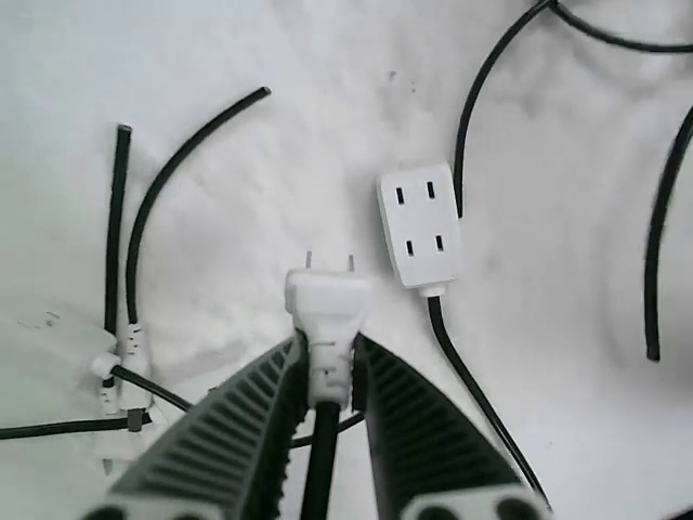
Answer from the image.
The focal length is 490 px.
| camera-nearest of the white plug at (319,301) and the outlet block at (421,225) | the white plug |
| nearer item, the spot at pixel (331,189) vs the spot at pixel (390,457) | the spot at pixel (390,457) |
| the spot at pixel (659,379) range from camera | 242 millimetres |
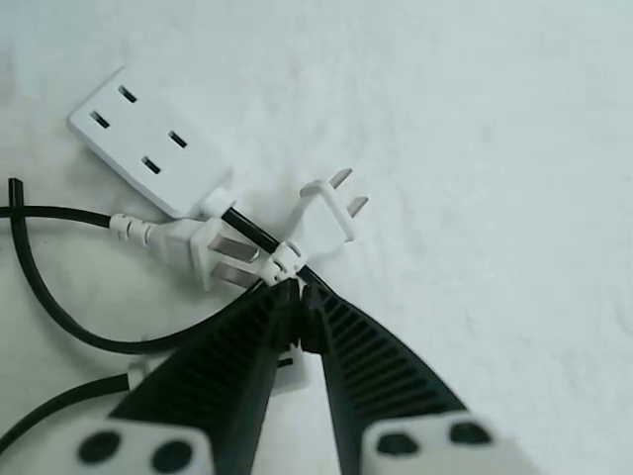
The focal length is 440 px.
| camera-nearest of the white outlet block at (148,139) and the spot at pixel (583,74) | the white outlet block at (148,139) |
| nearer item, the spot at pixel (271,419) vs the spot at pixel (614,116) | the spot at pixel (271,419) |
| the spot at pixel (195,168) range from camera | 143 millimetres |
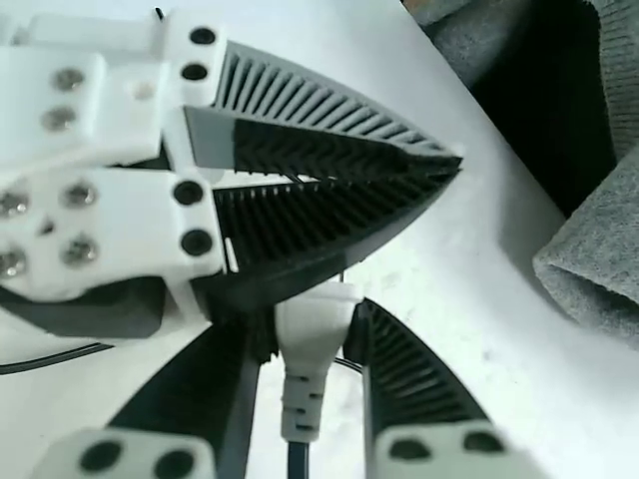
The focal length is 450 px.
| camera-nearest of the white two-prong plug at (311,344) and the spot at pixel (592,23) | the white two-prong plug at (311,344) |
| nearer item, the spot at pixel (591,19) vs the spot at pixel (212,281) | the spot at pixel (212,281) |
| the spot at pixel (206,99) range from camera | 115 millimetres |
